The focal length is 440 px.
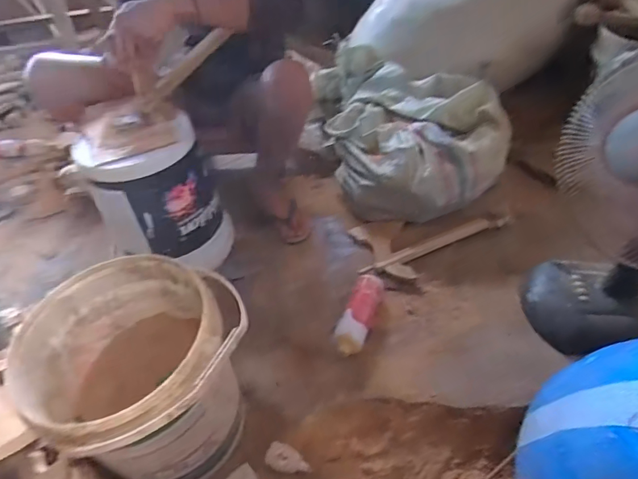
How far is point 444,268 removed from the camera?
3.768ft

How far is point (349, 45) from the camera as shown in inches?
56.95

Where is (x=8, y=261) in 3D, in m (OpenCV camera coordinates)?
(-0.910, 0.065, 1.293)

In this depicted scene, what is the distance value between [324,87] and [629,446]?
49.20 inches

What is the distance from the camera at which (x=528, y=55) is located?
4.402 feet

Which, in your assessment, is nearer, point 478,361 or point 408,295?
point 478,361

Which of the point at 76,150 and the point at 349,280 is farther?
the point at 349,280

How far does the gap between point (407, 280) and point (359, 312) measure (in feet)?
0.561

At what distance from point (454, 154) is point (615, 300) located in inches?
18.31

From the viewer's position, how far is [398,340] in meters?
0.979

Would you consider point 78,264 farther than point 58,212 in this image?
No

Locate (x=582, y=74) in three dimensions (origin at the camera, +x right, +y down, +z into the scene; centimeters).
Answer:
(65.0, -40.7, 109.8)

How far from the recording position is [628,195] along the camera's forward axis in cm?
64.3

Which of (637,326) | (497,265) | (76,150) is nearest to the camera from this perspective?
(637,326)

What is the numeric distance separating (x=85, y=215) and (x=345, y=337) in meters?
0.951

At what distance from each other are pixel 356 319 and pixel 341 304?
0.459 feet

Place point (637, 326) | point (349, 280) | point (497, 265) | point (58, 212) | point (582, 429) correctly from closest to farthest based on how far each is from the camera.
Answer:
1. point (582, 429)
2. point (637, 326)
3. point (349, 280)
4. point (497, 265)
5. point (58, 212)

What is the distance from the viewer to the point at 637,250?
0.746 m

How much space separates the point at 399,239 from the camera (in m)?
1.248

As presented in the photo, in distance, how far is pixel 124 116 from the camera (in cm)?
104.2

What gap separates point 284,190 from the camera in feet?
4.705

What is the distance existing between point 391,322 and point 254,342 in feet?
1.034

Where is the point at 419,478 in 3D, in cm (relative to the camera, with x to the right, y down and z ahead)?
(17.8, 42.3, 78.3)
